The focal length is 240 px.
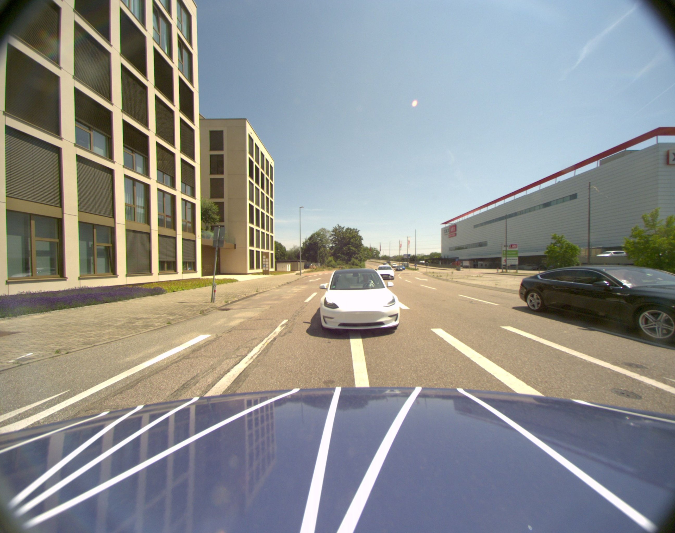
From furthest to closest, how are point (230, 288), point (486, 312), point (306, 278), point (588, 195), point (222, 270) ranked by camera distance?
point (588, 195), point (222, 270), point (306, 278), point (230, 288), point (486, 312)

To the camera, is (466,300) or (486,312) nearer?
(486,312)

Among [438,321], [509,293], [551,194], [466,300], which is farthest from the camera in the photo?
[551,194]

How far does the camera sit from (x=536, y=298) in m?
7.08

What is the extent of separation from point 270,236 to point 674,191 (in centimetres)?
8510

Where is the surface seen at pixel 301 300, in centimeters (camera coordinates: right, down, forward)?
(-182, 155, 1171)

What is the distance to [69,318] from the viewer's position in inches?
313

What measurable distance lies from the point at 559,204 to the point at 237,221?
306 ft

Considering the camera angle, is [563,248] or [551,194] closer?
[563,248]

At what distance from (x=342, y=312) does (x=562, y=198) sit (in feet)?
328

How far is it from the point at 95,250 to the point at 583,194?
328ft

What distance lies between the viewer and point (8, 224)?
33.9 feet

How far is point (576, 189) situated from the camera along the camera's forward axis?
6830 centimetres

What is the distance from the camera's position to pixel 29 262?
38.7ft

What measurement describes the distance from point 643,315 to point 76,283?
69.3ft

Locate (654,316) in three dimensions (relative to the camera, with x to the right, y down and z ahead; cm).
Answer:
(573, 85, 430)

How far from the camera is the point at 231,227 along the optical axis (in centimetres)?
3507

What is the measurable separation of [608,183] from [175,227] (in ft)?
304

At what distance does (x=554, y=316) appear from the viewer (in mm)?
6988

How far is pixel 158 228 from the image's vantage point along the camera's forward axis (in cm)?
1831

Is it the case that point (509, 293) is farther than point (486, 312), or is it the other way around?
point (509, 293)

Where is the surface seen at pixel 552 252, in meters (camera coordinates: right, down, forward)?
(33.91, -2.61, 37.57)

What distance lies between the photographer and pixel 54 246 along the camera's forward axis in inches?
472
